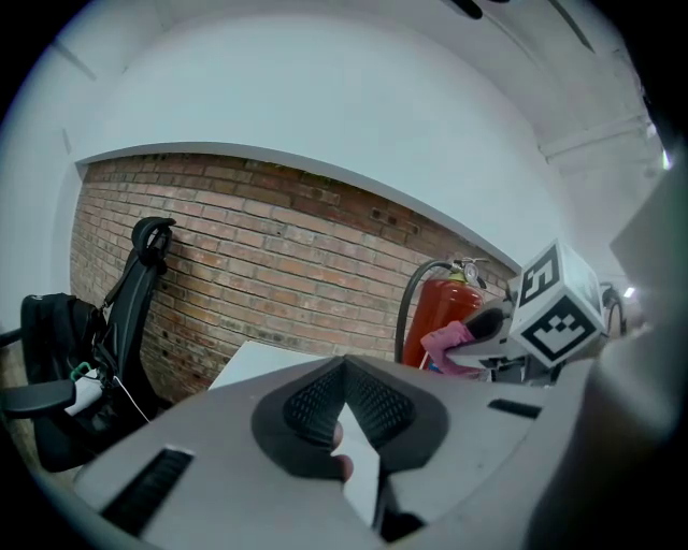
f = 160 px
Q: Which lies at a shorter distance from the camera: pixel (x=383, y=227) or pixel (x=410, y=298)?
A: pixel (x=410, y=298)
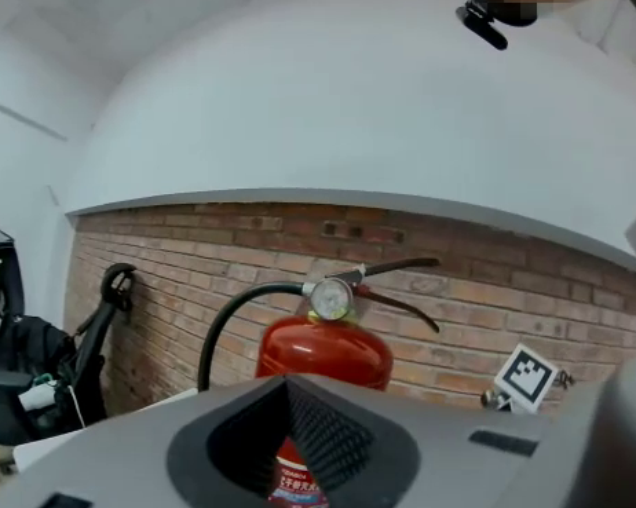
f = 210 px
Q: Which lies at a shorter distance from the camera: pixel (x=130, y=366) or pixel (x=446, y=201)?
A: pixel (x=446, y=201)
